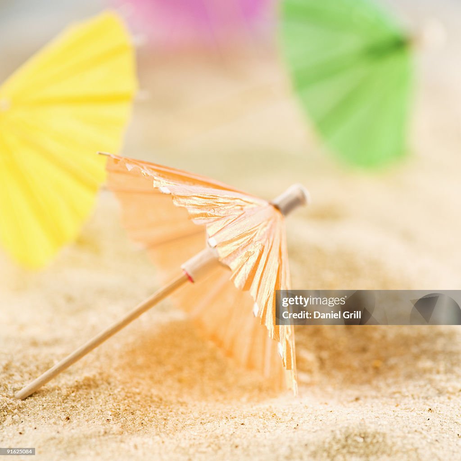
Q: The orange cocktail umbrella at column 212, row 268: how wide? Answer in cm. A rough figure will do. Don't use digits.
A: Nine centimetres.
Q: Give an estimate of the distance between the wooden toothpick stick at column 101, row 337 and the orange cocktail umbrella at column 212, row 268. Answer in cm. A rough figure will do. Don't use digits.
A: Three centimetres.
